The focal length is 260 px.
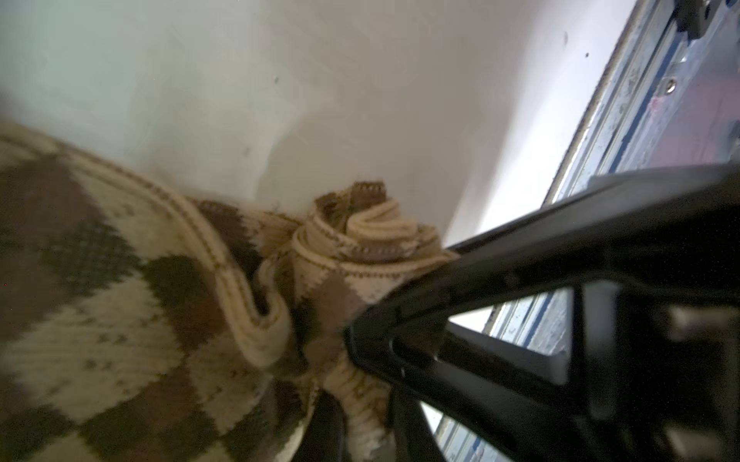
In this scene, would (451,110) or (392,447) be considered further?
(451,110)

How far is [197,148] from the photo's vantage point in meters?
0.06

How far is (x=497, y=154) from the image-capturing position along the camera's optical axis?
4.79 inches

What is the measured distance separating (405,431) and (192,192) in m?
0.08

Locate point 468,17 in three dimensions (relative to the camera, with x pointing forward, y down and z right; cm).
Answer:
(8.9, -7.0, 3.4)

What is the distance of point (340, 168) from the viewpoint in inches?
3.26

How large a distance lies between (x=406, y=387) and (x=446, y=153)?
0.264ft

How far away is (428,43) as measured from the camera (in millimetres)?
84

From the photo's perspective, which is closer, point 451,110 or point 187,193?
point 187,193

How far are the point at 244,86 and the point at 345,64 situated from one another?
0.03m

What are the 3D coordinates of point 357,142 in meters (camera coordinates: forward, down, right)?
(0.083, -0.027, -0.004)

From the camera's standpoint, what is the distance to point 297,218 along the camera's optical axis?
3.16 inches

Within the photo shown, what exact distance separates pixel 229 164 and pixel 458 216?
0.10 m

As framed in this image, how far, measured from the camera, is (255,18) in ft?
0.20

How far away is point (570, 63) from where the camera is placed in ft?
0.42

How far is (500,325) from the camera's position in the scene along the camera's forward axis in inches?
7.01

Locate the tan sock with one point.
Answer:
[352,256]

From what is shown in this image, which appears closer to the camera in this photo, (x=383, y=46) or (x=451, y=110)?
(x=383, y=46)
